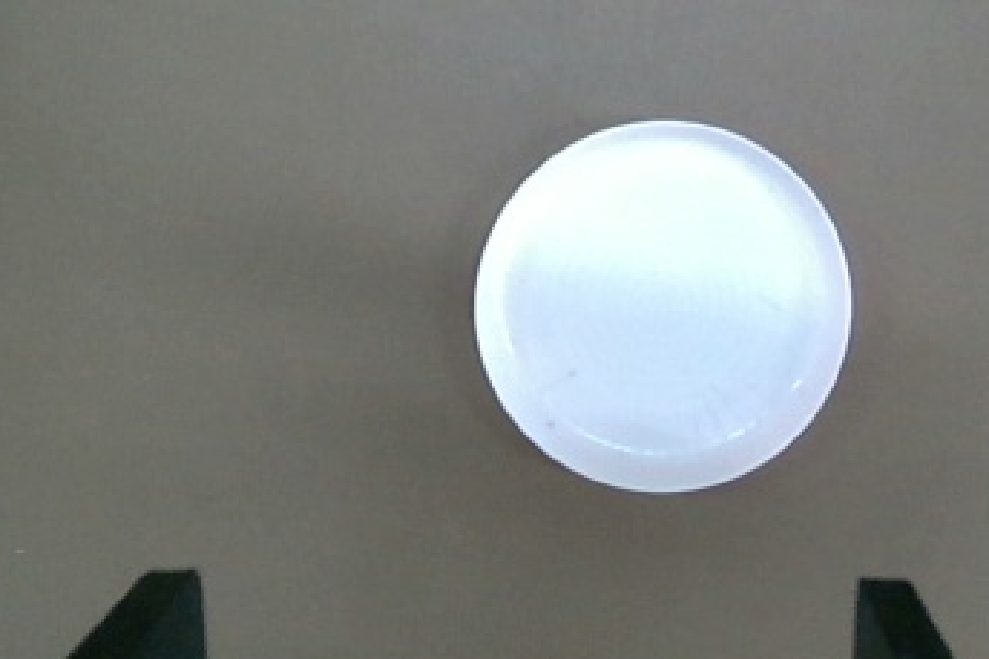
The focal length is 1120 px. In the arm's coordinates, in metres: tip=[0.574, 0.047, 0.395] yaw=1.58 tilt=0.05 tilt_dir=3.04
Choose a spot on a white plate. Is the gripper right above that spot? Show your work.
White plate: pixel (665, 309)
Where the gripper would land: (580, 268)
Offset right in the picture ≈ 0.042 m
Offset up in the picture ≈ -0.021 m
Picture right, in the arm's axes = (cos(yaw), sin(yaw)) = (cos(1.58), sin(1.58)) = (-0.009, 1.000)
Picture up, in the arm's axes = (-sin(yaw), cos(yaw)) = (-1.000, -0.009)
Move = offset right × picture right + offset up × picture up = 0.042 × (-0.009, 1.000) + (-0.021) × (-1.000, -0.009) = (0.021, 0.042) m
Goal = tip + move = (0.574, 0.047) + (0.021, 0.042) = (0.595, 0.089) m
Distance to move = √(0.021² + 0.042²) = 0.047 m
Lined up (within 0.02 m)? 0.047 ≥ 0.02, so no
